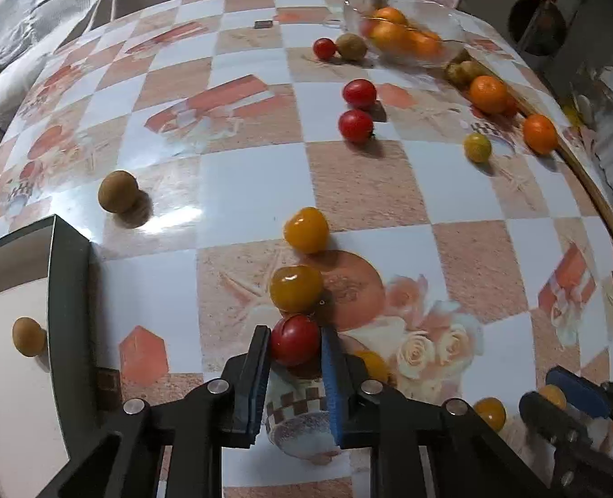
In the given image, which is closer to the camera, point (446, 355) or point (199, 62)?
point (446, 355)

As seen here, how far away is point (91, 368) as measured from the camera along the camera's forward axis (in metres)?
0.11

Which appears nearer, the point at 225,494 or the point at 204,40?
the point at 225,494

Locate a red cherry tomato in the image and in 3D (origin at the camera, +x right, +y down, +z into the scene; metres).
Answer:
(296,345), at (-0.004, 0.039, 0.109)

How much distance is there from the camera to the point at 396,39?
186mm

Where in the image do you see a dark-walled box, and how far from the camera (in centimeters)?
[67, 270], 11.0 centimeters

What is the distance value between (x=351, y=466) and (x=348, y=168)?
0.17 m

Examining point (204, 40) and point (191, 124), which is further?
point (204, 40)

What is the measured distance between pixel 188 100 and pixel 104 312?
0.16 meters

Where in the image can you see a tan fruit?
(28, 336)

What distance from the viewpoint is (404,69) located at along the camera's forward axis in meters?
0.21

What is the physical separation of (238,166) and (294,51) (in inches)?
5.61

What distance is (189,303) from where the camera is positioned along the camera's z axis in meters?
0.13

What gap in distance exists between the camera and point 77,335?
106 mm

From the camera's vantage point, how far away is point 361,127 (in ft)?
0.51

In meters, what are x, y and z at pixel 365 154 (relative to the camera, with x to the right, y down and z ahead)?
(0.038, -0.060, 0.167)

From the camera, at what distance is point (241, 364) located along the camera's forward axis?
9.4cm

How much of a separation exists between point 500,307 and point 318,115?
0.565 ft

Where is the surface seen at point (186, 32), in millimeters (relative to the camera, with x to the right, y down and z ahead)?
(-133, -251, 226)

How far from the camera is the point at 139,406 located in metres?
0.06

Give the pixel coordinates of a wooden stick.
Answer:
(595, 192)
